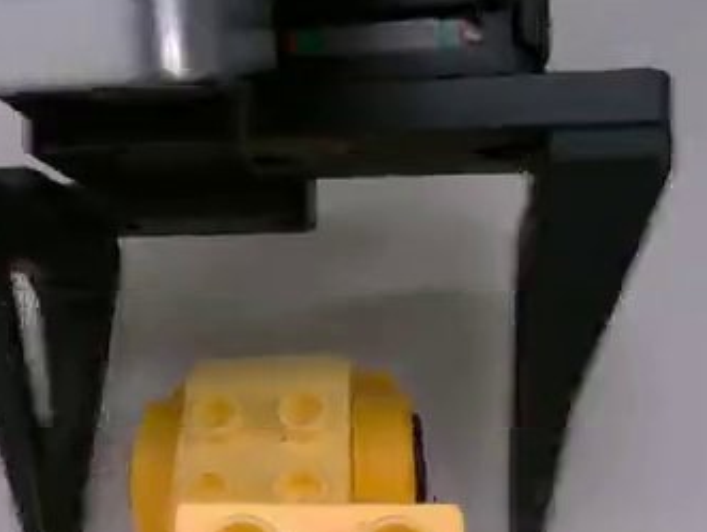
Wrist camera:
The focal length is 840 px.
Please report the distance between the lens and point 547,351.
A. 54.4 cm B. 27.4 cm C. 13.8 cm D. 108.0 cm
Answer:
C
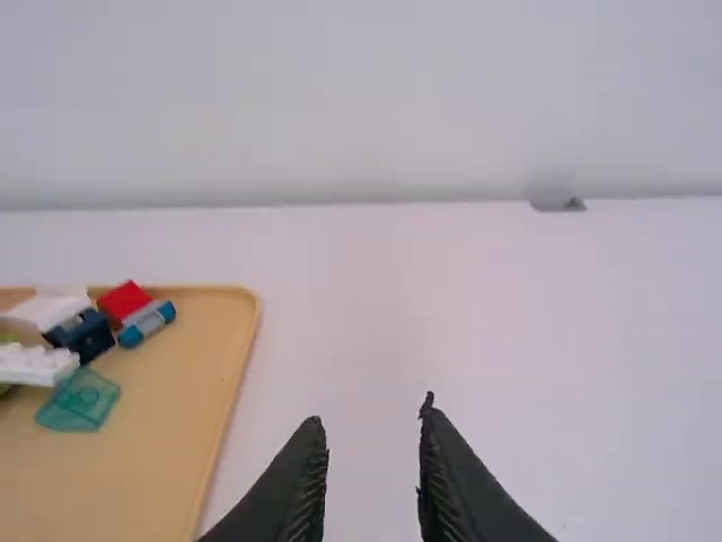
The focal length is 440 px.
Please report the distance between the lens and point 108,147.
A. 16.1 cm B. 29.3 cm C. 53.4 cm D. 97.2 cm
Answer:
C
